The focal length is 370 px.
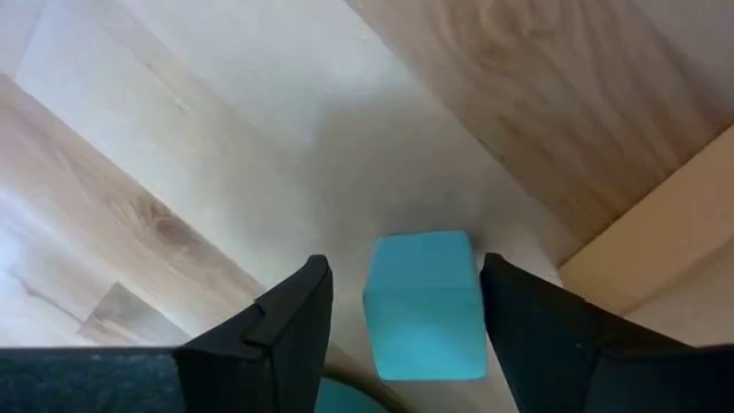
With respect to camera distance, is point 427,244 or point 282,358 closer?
point 282,358

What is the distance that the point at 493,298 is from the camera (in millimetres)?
94

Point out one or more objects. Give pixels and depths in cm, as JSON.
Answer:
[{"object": "teal block", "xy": [422, 299], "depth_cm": 9.1}]

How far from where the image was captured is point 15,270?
0.145m

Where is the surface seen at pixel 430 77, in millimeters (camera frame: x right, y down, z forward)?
(16, -35, 98)

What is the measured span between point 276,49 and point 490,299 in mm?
87

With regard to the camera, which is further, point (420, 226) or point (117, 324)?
point (117, 324)

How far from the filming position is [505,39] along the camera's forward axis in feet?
0.302

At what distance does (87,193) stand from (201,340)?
0.099 meters

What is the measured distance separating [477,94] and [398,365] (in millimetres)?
74

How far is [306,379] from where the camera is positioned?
7.8cm

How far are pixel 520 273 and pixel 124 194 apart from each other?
0.126 m

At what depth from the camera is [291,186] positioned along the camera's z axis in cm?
11.6

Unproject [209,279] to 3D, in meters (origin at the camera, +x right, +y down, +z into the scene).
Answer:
(-0.059, 0.025, 0.135)

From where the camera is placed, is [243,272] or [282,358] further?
[243,272]

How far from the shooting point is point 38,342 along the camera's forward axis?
0.161 meters

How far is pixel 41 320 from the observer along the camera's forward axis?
6.11 inches

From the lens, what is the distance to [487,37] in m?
0.092
